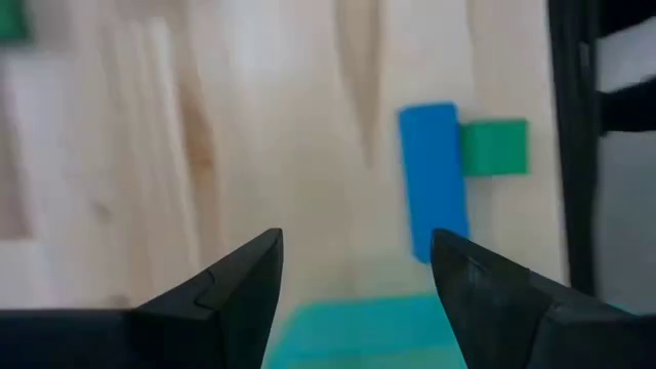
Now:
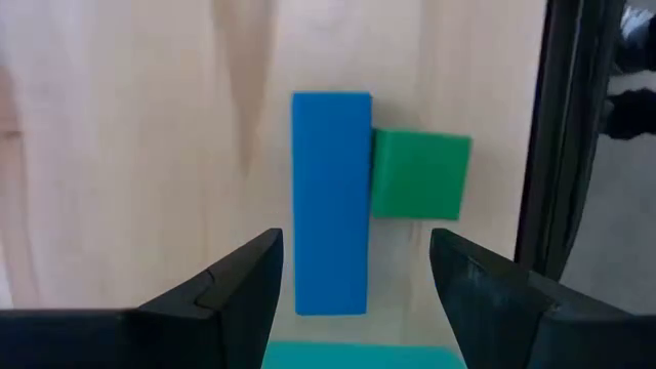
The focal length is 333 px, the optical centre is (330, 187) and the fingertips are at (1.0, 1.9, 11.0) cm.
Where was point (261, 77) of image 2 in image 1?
[375, 103]
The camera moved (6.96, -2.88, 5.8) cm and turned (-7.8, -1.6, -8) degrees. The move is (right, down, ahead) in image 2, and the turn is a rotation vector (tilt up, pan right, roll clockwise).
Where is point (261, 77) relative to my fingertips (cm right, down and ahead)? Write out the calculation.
In image 1: (375, 103)
Lens distortion: small
Corrected for the turn = (375, 103) rotated by (7.8, 1.6, 8) degrees = (402, 61)
Disparity in x = 402 - 261 = 141 px
Pixels from centre = 402 - 330 = 72 px
Depth = (focal length · move right - pixels from centre · move ahead) / disparity = (333 · 6.96 - 72 · 5.8) / 141 = (2317.68 - 417.6) / 141 = 1900.08 / 141 = 13.5 cm
Right of the camera = (x - centre x) · depth / focal length = (261 - 330) · 13.5 / 333 = -2.8 cm
Down from the camera = (y - centre y) · depth / focal length = (77 - 187) · 13.5 / 333 = -4.5 cm
Offset = (right, down, depth) - fingertips = (-2.8, -4.5, 13.5) - (1.0, 1.9, 11.0) = (-3.8, -6.4, 2.5) cm
Between the fingers? no
